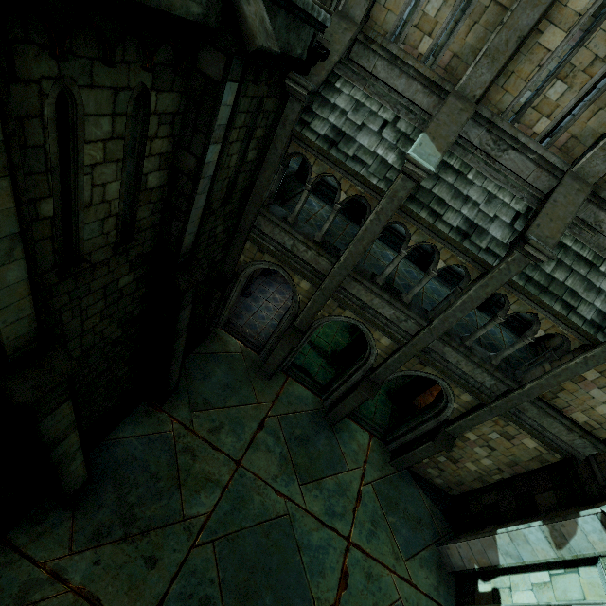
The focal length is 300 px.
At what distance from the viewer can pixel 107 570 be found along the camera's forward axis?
691cm

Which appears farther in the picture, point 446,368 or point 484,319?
point 484,319

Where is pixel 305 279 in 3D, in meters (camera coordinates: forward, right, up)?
(9.72, 0.08, 0.74)

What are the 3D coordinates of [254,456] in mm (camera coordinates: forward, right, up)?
(10023, -1613, -5090)

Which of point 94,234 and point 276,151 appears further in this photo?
point 276,151

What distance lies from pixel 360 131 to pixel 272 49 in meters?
3.86

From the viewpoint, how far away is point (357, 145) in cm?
741

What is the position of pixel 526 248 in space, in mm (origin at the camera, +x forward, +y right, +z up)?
(6629, 4899, 1191)

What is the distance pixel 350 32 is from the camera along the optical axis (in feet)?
22.5

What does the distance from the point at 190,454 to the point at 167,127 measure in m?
8.74

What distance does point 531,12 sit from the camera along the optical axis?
19.3 feet

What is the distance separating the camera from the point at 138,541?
24.5 feet

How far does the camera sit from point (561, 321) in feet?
24.9

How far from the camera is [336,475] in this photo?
10.9 m

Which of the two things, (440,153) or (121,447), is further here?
(121,447)

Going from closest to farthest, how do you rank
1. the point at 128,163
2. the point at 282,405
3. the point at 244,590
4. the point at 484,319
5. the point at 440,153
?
1. the point at 128,163
2. the point at 440,153
3. the point at 244,590
4. the point at 282,405
5. the point at 484,319

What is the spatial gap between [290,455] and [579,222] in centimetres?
1073

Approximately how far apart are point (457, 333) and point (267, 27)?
865 centimetres

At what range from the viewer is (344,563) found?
916 cm

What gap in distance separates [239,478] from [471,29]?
509 inches

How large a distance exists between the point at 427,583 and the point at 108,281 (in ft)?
42.5

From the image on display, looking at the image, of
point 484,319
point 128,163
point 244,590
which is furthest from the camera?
point 484,319

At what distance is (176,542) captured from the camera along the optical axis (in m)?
7.77
